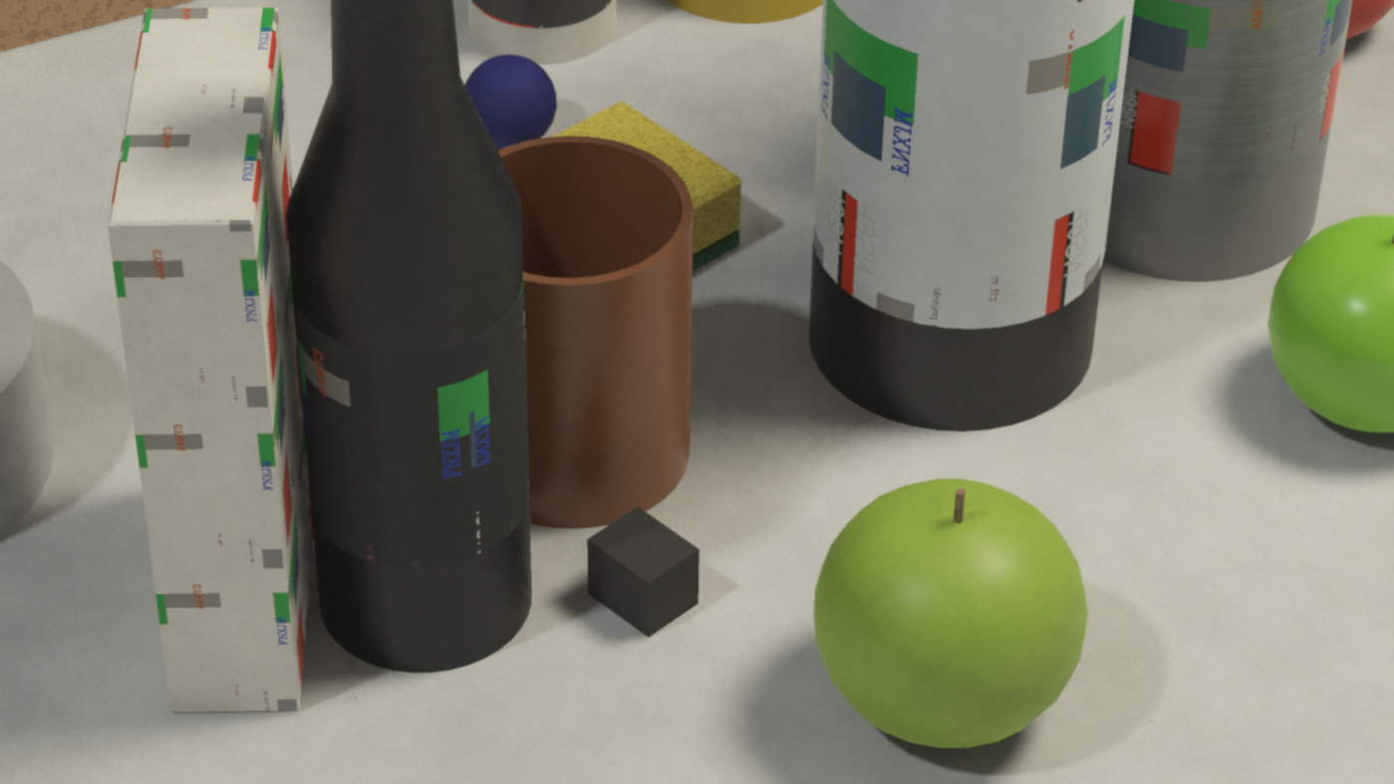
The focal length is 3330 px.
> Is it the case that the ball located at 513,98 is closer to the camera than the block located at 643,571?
no
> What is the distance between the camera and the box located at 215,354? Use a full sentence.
The box located at 215,354 lies at roughly 82.4 centimeters from the camera.
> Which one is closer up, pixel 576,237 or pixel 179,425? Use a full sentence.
Between pixel 576,237 and pixel 179,425, the one closer to the camera is pixel 179,425.
